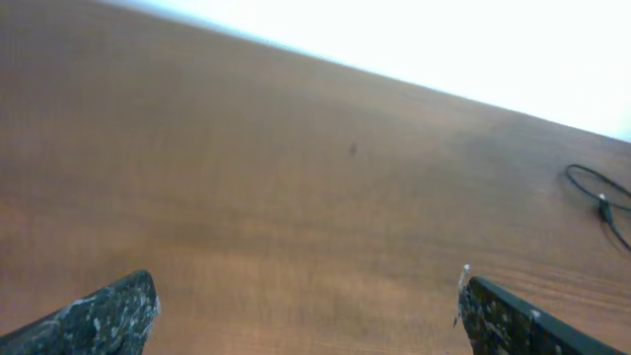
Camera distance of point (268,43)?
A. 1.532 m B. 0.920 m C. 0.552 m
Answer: C
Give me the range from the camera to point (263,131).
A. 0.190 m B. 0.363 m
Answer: B
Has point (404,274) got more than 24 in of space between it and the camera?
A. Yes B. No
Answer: B
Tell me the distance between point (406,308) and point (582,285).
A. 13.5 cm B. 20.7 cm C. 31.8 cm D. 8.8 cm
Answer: B
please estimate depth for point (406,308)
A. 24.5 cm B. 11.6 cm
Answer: A
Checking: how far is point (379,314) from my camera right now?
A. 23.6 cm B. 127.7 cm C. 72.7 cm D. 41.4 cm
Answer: A
